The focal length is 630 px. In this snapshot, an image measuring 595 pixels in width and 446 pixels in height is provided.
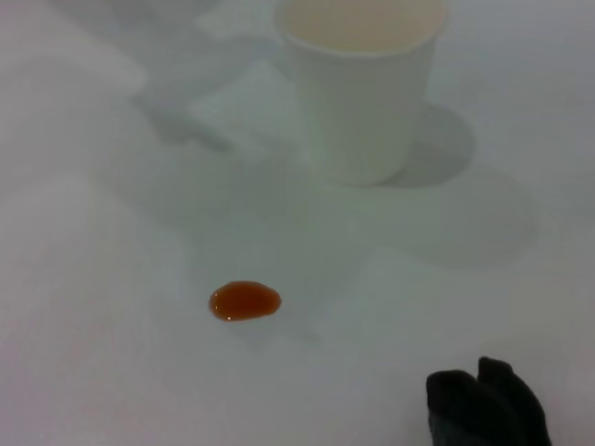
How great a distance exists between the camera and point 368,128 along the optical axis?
29.6 centimetres

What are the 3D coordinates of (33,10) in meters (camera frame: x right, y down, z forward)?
(-0.197, -0.159, 0.480)

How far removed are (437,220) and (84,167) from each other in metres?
0.196

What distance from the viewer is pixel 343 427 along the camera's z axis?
24.5cm

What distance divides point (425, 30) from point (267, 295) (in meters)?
0.141

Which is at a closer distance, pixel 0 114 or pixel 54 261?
pixel 54 261

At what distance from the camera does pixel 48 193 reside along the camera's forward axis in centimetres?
34.4

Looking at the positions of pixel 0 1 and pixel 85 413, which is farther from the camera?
pixel 0 1

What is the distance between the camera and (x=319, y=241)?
0.310 metres

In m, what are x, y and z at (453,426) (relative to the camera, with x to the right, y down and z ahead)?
(0.048, 0.064, 0.196)

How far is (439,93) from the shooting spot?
1.260ft

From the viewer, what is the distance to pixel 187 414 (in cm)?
25.3

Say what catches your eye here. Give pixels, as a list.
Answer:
- rag (486, 418)

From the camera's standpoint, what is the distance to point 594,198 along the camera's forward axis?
0.319 metres

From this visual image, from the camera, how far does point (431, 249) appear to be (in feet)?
0.993

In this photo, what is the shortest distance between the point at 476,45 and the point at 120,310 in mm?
285

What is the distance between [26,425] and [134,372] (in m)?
0.044

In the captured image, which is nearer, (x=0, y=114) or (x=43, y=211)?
(x=43, y=211)
